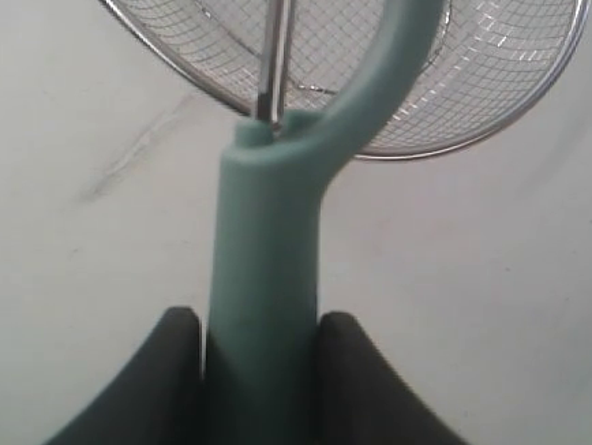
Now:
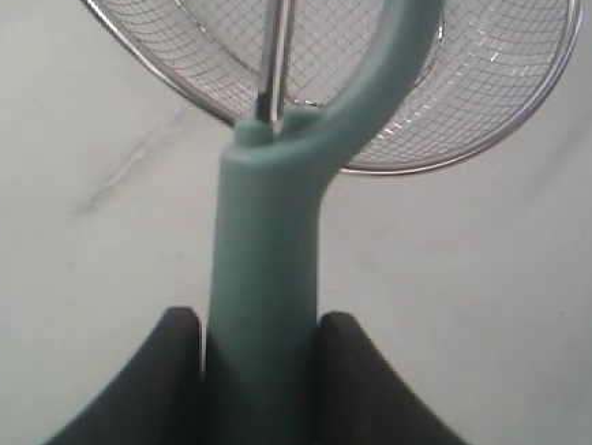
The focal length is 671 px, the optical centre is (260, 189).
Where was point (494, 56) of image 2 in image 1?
[501, 41]
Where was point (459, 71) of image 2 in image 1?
[466, 56]
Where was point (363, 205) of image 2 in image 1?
[369, 191]
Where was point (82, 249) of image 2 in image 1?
[88, 234]
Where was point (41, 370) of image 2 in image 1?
[48, 355]
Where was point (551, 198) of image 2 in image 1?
[558, 184]
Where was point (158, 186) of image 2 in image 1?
[164, 172]
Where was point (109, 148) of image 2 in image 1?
[114, 133]
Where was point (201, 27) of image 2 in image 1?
[206, 13]
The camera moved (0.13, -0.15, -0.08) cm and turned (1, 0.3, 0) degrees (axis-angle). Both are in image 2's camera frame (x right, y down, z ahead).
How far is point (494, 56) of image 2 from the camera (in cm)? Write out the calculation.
Match in image 1: (501, 41)
Lens distortion: small
With the camera's turn undone = (501, 41) rotated by (-1, -0.3, 0) degrees = (496, 53)
Disparity in y = 53 - 56 = -3 px, too small to triangulate
Depth ≈ 33.8 cm
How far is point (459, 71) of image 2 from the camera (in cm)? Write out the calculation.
Match in image 1: (466, 56)
Lens distortion: small
With the camera's turn undone = (466, 56) rotated by (-1, -0.3, 0) degrees = (461, 68)
Disparity in y = 68 - 71 = -3 px, too small to triangulate
Depth ≈ 35.4 cm
